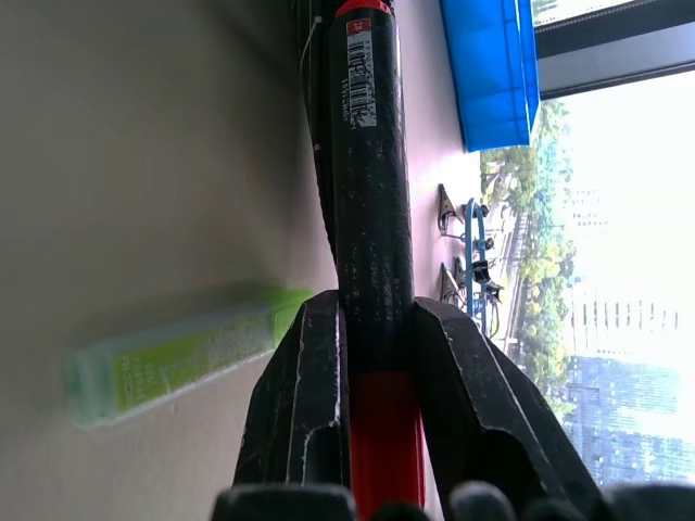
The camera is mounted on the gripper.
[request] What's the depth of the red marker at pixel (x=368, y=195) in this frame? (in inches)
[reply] That's 3.6 in.
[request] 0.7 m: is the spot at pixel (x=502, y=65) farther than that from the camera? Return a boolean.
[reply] False
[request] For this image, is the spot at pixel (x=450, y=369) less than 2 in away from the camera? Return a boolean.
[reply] False
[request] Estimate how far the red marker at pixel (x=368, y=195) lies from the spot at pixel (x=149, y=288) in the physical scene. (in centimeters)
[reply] Approximately 5.4 cm.
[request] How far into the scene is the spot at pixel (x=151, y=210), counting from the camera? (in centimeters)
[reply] Approximately 9.9 cm.
